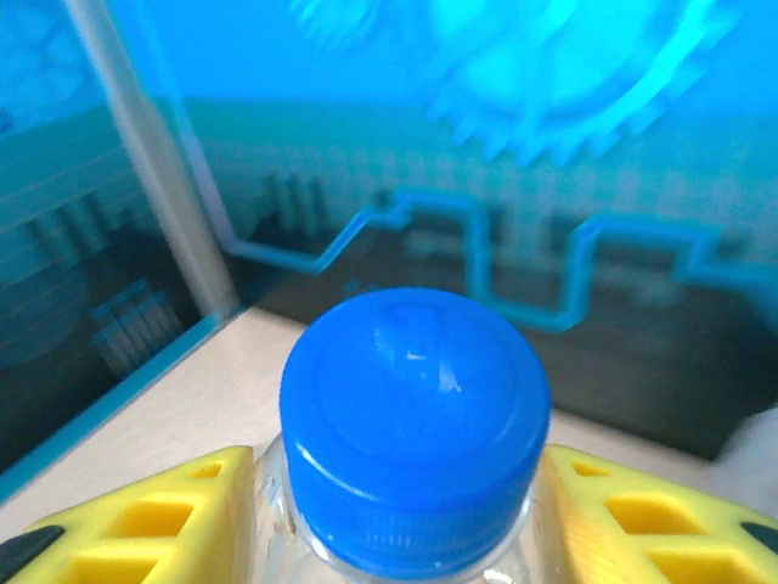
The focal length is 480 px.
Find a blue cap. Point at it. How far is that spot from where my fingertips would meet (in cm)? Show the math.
Where the fingertips would meet: at (397, 473), depth: about 9.3 cm
Blue cap: at (417, 408), depth: about 7.1 cm
Ahead = object depth - fingertip depth = 7.1 - 9.3 = -2.2 cm
Right of the fingertips: about 0.3 cm
Down from the fingertips: about -1.8 cm
Total distance = sqrt(ahead^2 + right^2 + down^2) = sqrt((-2.2)^2 + 0.3^2 + (-1.8)^2) = 2.9 cm
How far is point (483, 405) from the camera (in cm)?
7.1
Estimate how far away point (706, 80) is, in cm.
36.2
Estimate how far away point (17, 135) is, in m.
0.626
